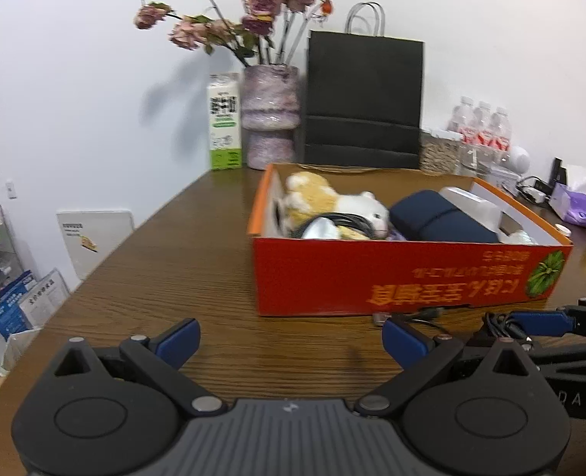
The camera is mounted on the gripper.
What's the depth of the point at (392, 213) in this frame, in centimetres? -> Close to 32.3 cm.
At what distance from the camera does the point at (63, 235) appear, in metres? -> Roughly 0.931 m from the viewpoint.
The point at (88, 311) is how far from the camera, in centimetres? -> Roughly 21.7 cm.
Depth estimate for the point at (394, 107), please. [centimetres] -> Looks like 54.9 cm.
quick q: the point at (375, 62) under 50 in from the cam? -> Yes.
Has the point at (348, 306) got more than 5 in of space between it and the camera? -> Yes.
